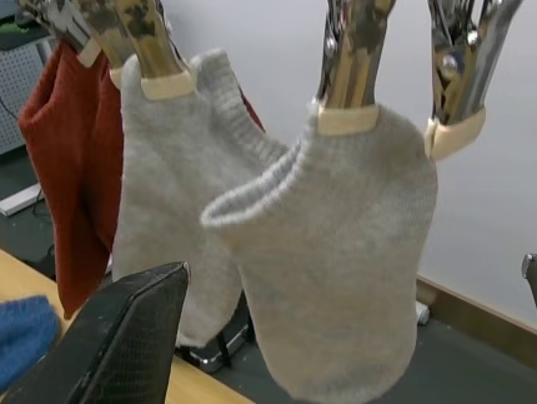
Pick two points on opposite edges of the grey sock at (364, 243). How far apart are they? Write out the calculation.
True span ≈ 8.3 cm
Edges: (247, 297), (432, 212)
Span in the image = sqrt((432 - 247)^2 + (297 - 212)^2) = 204 px
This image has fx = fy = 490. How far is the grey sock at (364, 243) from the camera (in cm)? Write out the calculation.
Depth = focal length * true span / span in the image = 490 * 8.3 / 204 = 19.9 cm
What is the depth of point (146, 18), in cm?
19.0
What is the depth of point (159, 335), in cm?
8.6
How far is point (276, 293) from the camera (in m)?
0.203
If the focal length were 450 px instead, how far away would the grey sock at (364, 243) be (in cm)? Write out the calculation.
Depth = focal length * true span / span in the image = 450 * 8.3 / 204 = 18.3 cm
